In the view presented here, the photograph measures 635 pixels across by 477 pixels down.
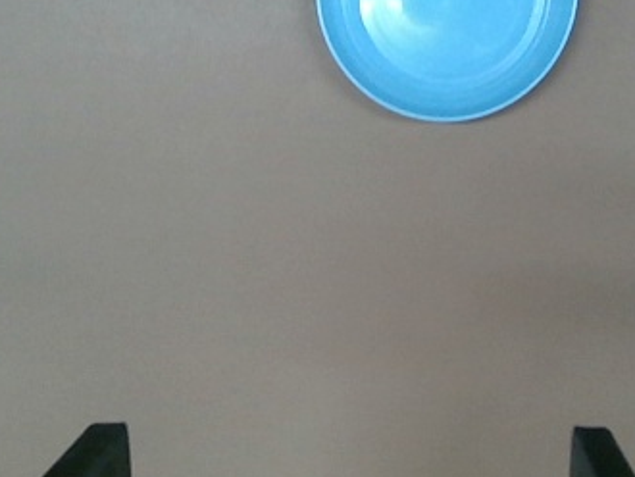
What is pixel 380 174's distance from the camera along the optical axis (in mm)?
615

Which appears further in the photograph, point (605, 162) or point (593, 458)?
point (605, 162)

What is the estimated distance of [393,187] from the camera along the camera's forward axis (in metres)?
0.616

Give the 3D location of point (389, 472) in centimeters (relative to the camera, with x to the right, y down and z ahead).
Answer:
(6.5, 20.7, 67.3)

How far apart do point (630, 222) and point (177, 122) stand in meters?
0.384

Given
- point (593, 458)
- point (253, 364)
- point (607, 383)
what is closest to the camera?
point (593, 458)

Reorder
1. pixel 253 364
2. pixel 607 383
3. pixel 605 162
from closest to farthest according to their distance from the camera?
pixel 605 162, pixel 607 383, pixel 253 364

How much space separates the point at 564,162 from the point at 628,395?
0.209 m

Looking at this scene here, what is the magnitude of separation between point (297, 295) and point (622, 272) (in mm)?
274

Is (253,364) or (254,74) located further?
(253,364)

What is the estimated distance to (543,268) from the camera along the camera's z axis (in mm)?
609

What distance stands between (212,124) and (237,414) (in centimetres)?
25.8

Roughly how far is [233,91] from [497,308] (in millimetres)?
286

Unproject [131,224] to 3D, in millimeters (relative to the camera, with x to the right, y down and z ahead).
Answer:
(-158, -14, 662)

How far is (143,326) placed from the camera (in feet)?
2.235

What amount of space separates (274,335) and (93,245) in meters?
0.176

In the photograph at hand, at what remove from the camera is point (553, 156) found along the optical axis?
0.587 metres

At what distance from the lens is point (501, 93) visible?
0.567m

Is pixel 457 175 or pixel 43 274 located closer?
pixel 457 175

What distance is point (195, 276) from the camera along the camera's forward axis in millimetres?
663

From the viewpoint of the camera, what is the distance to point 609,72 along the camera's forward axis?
0.565 metres

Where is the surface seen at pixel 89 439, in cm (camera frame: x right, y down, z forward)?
(-4.3, 3.8, 15.0)

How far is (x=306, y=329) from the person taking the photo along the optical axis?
65.6 cm
